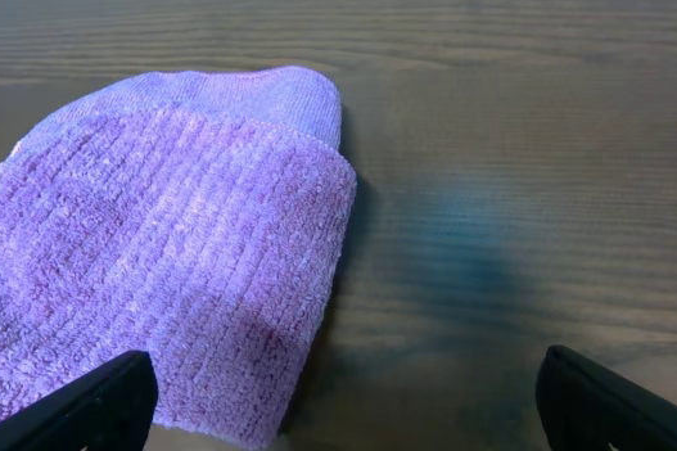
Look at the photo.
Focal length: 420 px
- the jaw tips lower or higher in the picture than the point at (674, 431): higher
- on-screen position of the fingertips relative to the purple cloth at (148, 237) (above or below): below
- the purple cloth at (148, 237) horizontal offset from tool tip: left: 74 millimeters
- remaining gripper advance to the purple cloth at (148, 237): 72 millimeters
